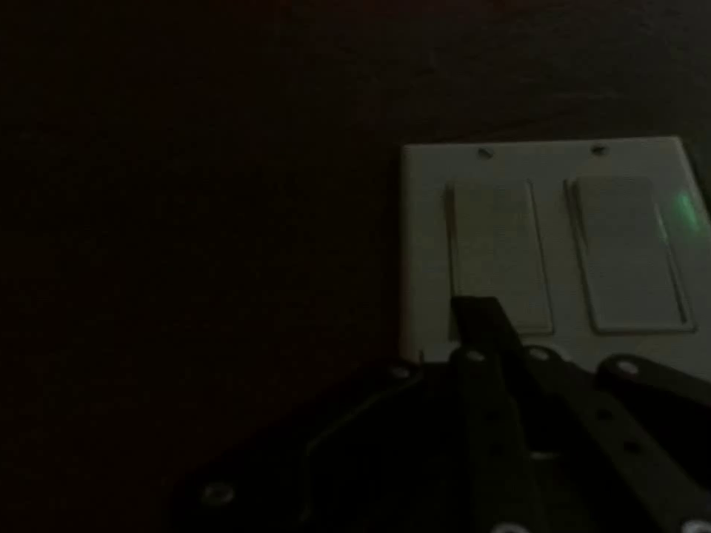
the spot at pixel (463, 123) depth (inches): 9.2
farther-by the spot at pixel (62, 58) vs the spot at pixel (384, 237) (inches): 2.9
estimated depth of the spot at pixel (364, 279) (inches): 7.9
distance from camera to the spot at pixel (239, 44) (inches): 10.9
